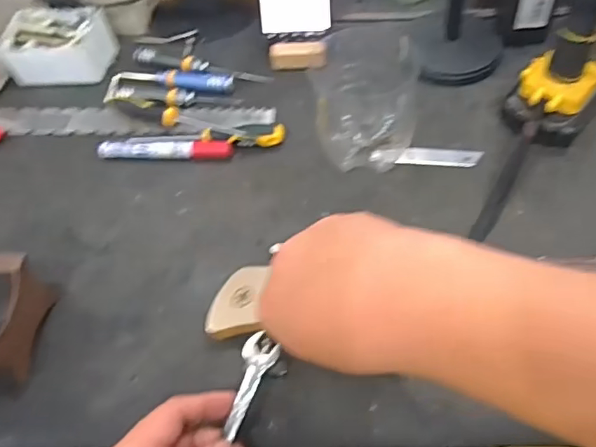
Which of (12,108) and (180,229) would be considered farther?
(12,108)

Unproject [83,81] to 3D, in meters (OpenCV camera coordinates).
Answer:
(-0.240, -0.160, 0.600)

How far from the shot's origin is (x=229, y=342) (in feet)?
1.33

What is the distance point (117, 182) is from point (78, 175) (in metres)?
0.04

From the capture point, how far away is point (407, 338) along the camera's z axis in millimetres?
232

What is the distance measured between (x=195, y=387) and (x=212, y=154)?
0.23 meters

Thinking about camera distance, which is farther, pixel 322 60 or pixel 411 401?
pixel 322 60

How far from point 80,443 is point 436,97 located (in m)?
0.45

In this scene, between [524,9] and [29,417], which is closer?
[29,417]

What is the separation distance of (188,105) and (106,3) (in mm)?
163

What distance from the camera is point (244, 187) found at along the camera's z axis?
1.631ft

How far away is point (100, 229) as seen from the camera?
49.1 cm

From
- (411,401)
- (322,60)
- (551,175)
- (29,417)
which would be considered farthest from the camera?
(322,60)

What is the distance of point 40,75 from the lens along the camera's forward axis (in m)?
0.59

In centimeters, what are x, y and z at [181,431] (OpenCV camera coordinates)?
(-7.4, 13.4, 34.2)

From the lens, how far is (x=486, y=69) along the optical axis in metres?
0.55

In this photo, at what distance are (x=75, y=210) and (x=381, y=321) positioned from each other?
1.207 ft

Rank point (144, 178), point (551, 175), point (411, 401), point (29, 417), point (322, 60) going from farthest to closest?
point (322, 60) > point (144, 178) > point (551, 175) > point (29, 417) > point (411, 401)

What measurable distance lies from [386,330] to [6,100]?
0.55 m

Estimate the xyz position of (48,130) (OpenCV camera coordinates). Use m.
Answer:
(-0.263, -0.099, 0.568)

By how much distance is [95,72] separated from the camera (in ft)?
1.97

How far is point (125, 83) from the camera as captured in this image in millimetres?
582

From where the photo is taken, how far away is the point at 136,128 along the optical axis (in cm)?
56.0
